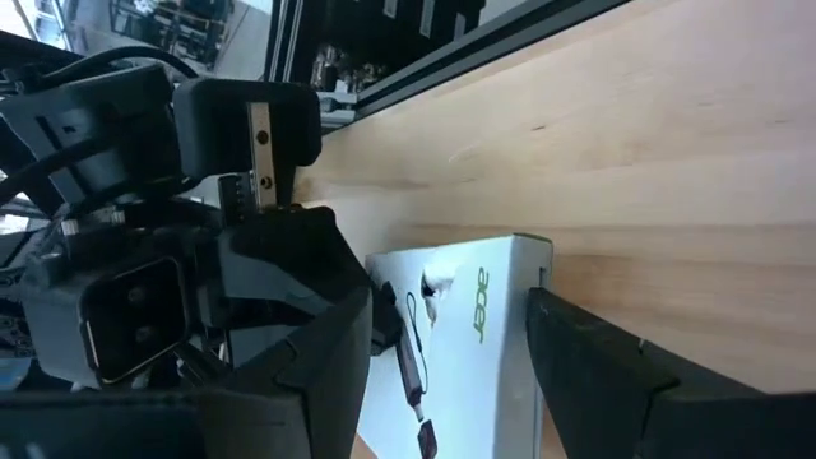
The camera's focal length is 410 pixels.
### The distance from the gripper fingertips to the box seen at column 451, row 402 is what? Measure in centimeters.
I estimate 2.8 centimeters.

